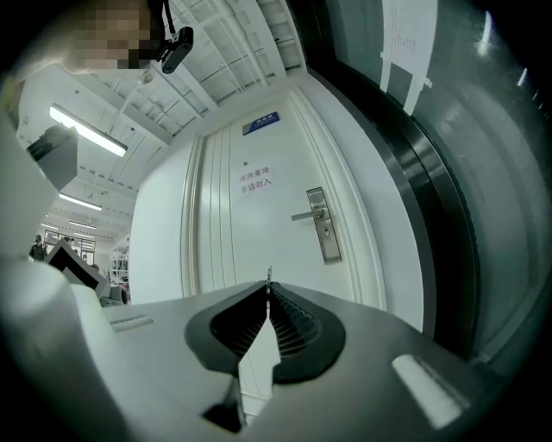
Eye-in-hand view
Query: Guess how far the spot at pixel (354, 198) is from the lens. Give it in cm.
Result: 46.7 cm
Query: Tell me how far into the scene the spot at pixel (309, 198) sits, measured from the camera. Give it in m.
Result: 0.578 m
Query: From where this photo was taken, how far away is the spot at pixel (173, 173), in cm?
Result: 106.7 cm
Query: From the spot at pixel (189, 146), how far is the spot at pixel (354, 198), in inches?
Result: 58.4 in
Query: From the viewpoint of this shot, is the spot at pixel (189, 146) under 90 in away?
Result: Yes
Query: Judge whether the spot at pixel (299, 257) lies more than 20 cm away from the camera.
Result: Yes
